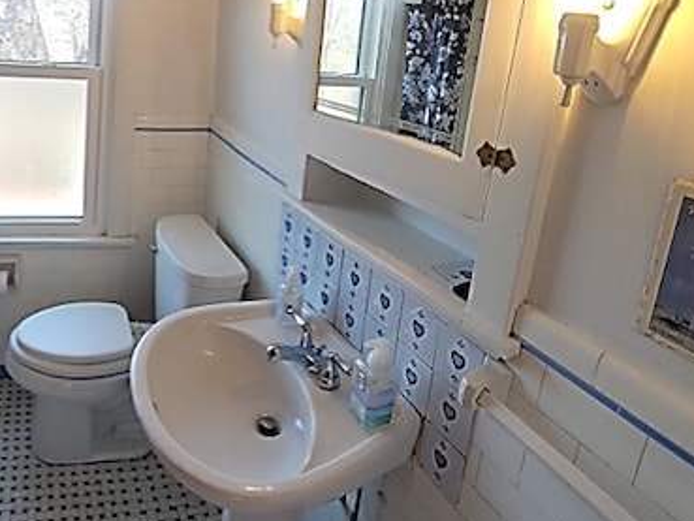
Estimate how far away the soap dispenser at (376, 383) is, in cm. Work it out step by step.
Edge pixels: (374, 338), (373, 429)
Actual span: about 17.1 cm
Span in the image = sqrt((374 - 373)^2 + (429 - 338)^2) = 91 px
Focal length: about 650 px
Distance from the camera = focal length * actual span / span in the image = 650 * 17.1 / 91 = 122.1 cm
